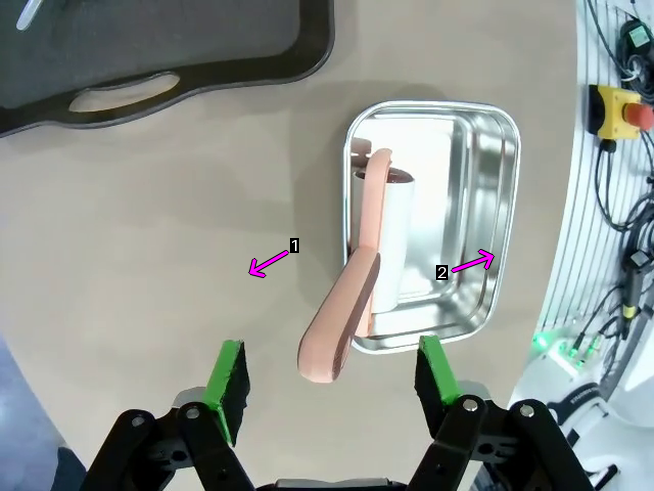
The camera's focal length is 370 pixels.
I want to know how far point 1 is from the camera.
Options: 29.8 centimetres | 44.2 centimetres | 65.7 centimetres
29.8 centimetres
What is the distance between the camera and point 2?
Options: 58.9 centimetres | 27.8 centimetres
27.8 centimetres
